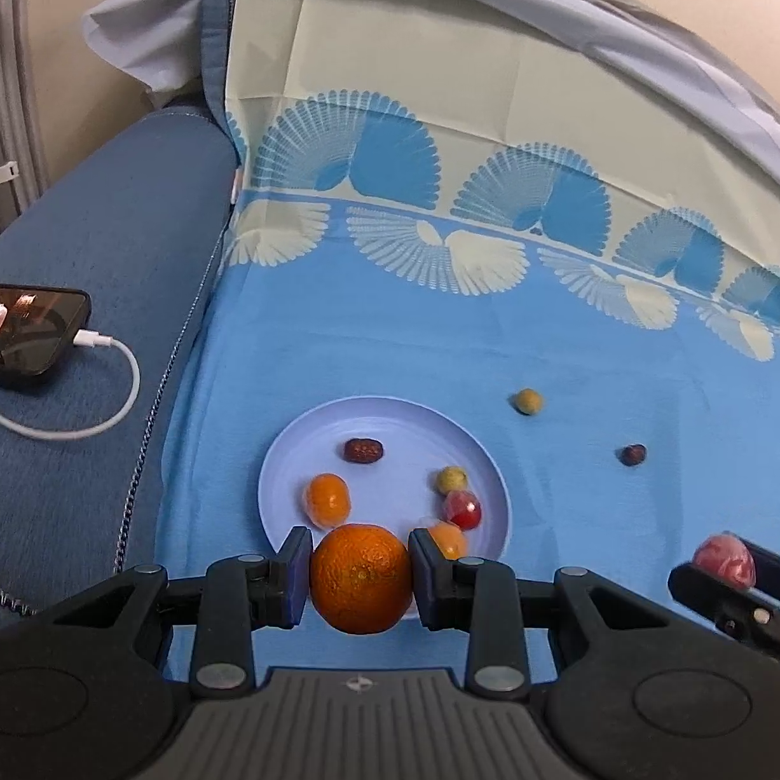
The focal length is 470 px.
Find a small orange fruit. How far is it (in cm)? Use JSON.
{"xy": [327, 499], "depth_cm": 34.3}
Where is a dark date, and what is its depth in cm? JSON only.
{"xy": [363, 451], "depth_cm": 38.9}
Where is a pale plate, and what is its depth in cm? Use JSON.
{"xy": [377, 419], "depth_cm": 42.2}
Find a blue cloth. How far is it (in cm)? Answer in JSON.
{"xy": [568, 356], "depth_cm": 54.6}
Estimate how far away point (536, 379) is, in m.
0.512
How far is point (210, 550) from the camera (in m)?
0.324
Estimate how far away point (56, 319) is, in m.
0.230
